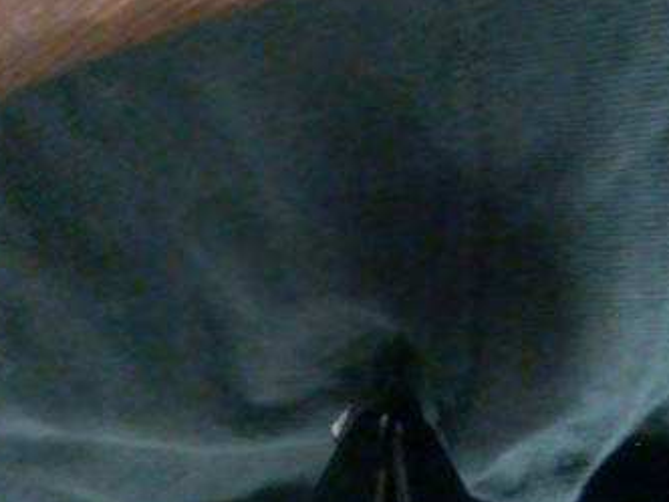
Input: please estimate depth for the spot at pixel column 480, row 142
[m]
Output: Close to 0.085 metres.
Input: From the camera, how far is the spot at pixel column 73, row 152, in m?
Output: About 0.115 metres from the camera.
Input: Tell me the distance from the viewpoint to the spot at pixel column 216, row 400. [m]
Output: 0.122 metres or so.
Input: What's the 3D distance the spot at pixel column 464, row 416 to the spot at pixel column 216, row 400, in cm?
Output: I get 4.7 centimetres.
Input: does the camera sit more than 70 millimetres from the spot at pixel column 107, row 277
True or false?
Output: True
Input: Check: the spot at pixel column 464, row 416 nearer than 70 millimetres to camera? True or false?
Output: False
